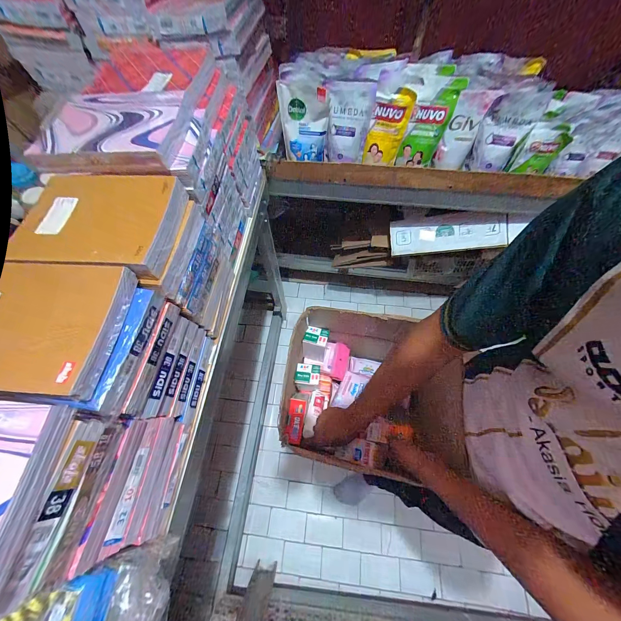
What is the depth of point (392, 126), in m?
0.678
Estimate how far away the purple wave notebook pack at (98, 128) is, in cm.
43.4
